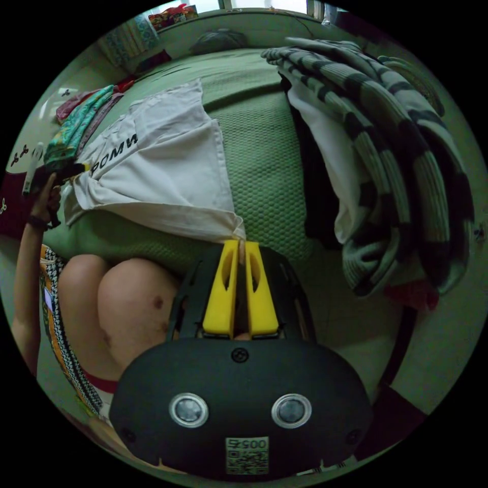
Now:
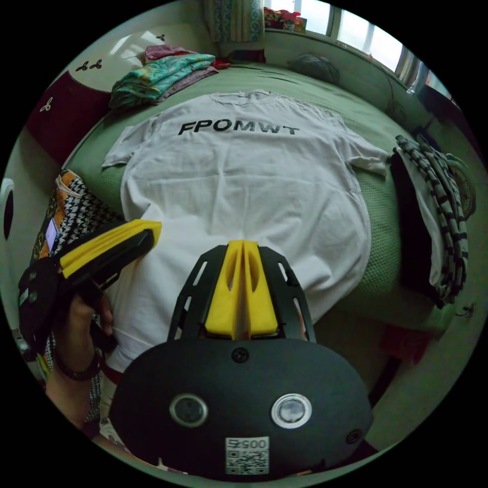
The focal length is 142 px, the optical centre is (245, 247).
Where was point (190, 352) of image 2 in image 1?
on the gripper
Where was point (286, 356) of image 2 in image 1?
on the gripper
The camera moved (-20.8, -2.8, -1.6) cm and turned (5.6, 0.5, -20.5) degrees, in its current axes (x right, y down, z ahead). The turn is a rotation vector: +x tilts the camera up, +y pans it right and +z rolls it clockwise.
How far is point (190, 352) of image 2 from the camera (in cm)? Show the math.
Same point in image 1: it moves with the camera, so can't triangulate
Estimated depth ≈ 4.4 cm
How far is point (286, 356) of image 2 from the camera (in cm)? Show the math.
Same point in image 1: it moves with the camera, so can't triangulate
Estimated depth ≈ 4.4 cm
